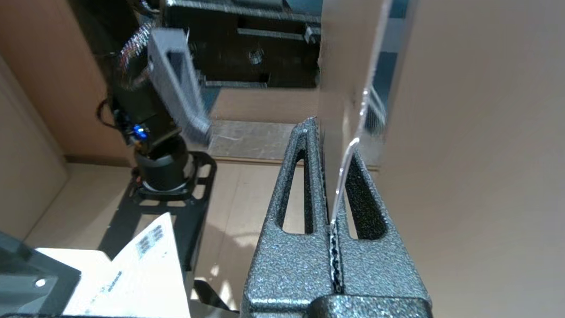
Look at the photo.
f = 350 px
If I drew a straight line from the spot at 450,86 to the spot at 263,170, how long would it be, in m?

Estimated: 0.840m.

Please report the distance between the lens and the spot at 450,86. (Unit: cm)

Its depth is about 61.5cm.

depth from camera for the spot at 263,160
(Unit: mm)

Roughly 1370mm from the viewpoint.

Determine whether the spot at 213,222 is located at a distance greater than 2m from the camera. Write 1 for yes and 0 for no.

0

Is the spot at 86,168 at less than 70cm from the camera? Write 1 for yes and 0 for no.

0

